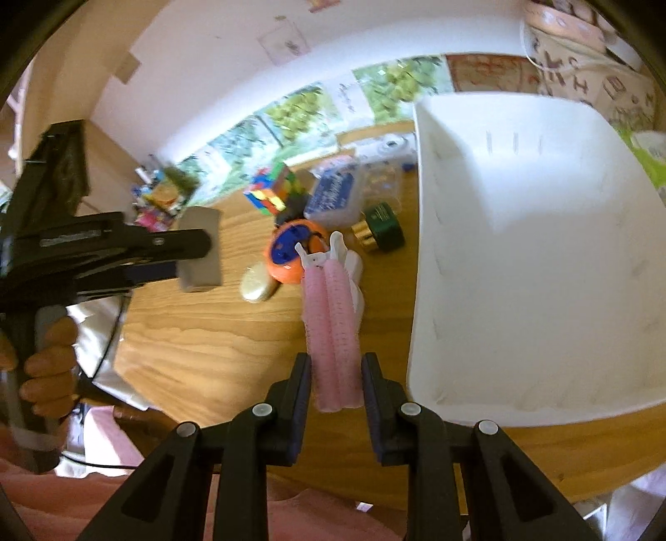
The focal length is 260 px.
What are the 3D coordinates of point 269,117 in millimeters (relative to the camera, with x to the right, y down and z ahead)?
(-133, -349, 409)

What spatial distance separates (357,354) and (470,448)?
0.230ft

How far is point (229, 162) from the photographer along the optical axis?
52.6cm

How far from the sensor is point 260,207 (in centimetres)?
36.0

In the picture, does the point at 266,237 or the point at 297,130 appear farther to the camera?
the point at 297,130

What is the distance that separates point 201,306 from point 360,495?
335mm

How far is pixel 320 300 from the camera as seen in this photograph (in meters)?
0.14

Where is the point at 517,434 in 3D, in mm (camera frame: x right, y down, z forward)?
(140, 108, 141)

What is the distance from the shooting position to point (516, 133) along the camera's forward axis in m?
0.21

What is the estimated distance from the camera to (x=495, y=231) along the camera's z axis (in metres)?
0.21

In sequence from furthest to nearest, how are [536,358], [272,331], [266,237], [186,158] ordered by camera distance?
[186,158] → [266,237] → [272,331] → [536,358]

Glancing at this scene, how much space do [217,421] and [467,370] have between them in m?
0.28

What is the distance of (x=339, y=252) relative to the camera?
0.15 metres

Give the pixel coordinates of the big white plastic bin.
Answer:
(540, 258)

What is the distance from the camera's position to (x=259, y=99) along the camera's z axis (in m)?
0.37

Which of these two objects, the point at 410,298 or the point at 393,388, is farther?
the point at 410,298

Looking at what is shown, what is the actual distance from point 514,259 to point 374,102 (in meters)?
0.36

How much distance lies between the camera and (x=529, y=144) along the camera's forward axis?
0.21 metres
